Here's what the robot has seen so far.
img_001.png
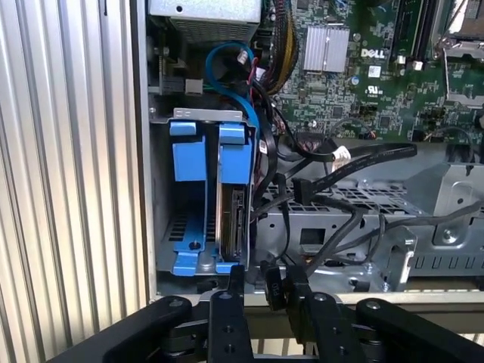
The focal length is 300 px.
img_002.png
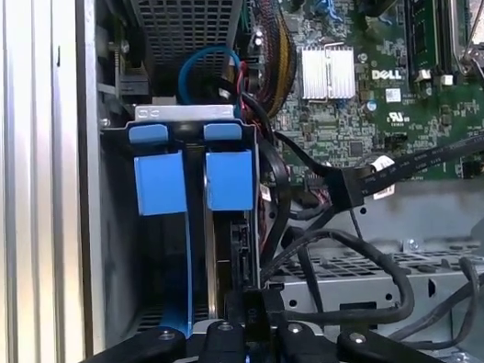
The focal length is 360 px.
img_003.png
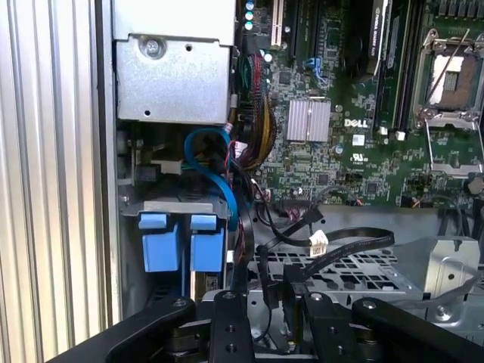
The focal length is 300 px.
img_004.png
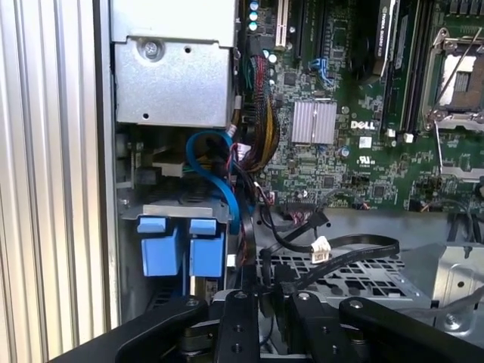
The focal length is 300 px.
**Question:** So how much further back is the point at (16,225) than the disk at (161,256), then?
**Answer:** I'd say 5.9 inches.

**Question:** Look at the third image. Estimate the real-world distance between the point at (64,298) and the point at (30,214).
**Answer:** I get 4.3 inches.

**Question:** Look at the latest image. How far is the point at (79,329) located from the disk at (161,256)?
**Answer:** I get 10.7 inches.

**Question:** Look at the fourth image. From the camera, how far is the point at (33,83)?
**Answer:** Close to 12.5 inches.

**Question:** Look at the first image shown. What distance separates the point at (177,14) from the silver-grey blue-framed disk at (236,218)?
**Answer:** I get 5.3 inches.

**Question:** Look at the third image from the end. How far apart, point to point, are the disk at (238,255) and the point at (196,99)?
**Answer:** 4.5 inches

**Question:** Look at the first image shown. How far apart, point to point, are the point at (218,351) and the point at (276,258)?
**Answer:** The distance is about 8.0 inches.

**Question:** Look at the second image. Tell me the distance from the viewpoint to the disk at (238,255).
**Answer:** Roughly 6.5 inches from the viewpoint.

